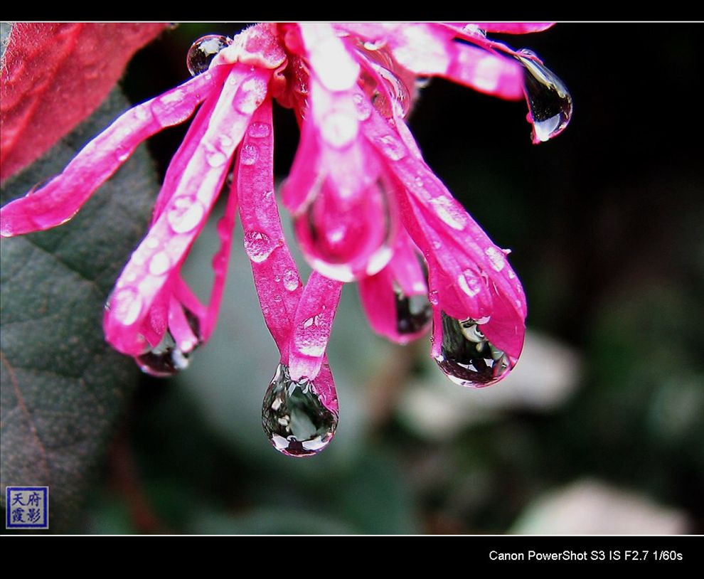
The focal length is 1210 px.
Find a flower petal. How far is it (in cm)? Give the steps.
Position in the image: (276, 255)
Opposite edges: (252, 116), (329, 408)
Apparent size = sqrt((329 - 252)^2 + (408 - 116)^2) = 302 px
True size: about 1.8 cm
Depth = focal length * true size / apparent size = 1210 * 1.8 / 302 = 7.2 cm
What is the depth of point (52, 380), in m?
0.090
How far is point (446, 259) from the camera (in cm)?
6.9
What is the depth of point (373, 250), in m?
0.061
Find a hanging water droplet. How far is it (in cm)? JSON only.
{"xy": [348, 230], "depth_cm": 6.2}
